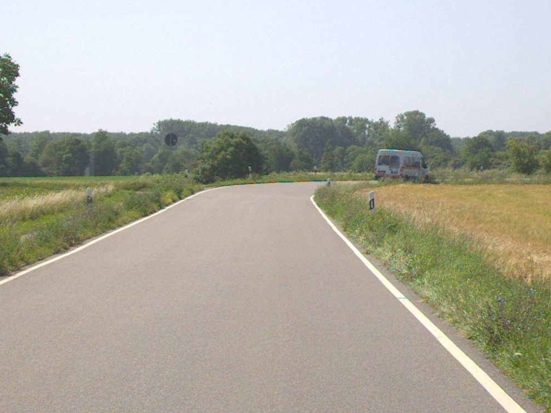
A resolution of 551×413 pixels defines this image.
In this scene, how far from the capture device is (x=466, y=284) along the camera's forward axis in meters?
22.4

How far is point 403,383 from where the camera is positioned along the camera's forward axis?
540 inches

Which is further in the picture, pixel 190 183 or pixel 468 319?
pixel 190 183

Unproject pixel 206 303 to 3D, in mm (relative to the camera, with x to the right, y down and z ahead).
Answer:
(-781, 1090, 21370)

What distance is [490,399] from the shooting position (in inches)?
503

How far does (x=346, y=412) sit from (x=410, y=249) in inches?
761

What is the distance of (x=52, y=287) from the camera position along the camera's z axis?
982 inches

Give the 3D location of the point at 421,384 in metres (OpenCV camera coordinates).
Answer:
(1.04, 1.27, 13.53)

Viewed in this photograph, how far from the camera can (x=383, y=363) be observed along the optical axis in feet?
49.4

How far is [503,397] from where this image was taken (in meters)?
12.8

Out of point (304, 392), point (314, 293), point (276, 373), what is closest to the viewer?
point (304, 392)

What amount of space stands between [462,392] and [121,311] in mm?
8024

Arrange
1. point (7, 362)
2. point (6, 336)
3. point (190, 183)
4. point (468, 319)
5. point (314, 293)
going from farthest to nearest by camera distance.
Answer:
point (190, 183) → point (314, 293) → point (468, 319) → point (6, 336) → point (7, 362)

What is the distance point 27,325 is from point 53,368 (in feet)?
13.9

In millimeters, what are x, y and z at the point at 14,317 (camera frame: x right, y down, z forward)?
(-2747, 1161, 19986)

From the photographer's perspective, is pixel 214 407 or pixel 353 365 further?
pixel 353 365

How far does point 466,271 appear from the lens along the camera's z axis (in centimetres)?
2358

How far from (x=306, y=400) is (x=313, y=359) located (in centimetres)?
269

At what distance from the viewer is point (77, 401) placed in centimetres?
1250

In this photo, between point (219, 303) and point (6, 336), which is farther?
point (219, 303)

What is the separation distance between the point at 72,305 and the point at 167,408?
9.72m

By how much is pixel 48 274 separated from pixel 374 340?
11383 mm

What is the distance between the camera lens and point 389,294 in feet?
78.4
